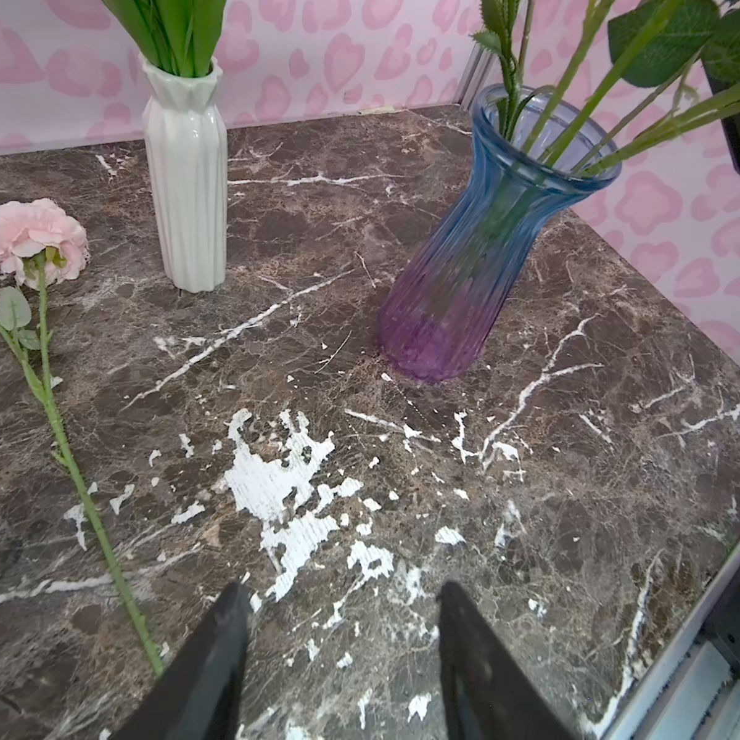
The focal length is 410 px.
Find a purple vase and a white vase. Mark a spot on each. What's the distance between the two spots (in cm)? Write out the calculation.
Purple vase: pixel (448, 294), depth ≈ 33.4 cm
White vase: pixel (185, 140), depth ≈ 29.2 cm
Offset in the image plane ≈ 21.8 cm
Depth offset = 33.4 - 29.2 = 4.2 cm
Total distance = √(offset in the image plane² + depth offset²) = √(21.8² + 4.2²) = 22.2 cm
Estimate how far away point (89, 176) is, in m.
0.464
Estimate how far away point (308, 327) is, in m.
0.422
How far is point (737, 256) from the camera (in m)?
0.577
